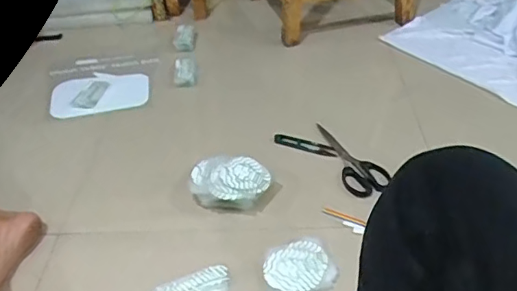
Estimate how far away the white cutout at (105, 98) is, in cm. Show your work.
Edge pixels: (49, 100), (149, 84)
Physical size ≈ 20.8 cm
Size in the image = √((149 − 49)² + (100 − 84)²) = 101 px
Focal length ≈ 510 px
Depth = focal length × physical size / size in the image = 510 × 20.8 / 101 = 105.0 cm
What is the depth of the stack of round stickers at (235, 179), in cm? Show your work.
Edge pixels: (189, 182), (272, 182)
Physical size ≈ 13.1 cm
Size in the image = 272 − 189 = 83 px
Depth = focal length × physical size / size in the image = 510 × 13.1 / 83 = 80.5 cm
